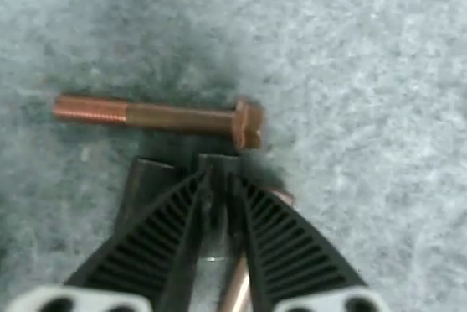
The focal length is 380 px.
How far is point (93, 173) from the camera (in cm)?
12.9
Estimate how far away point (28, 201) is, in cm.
12.8
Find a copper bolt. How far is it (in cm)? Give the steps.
Location: (158, 115)
Endpoints: (64, 119), (262, 124)
Apparent span = √((262 - 64)² + (124 - 119)²) = 198 px
Actual span ≈ 6.5 cm
Distance = focal length × actual span / apparent span = 380 × 6.5 / 198 = 12.5 cm
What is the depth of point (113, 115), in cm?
12.4
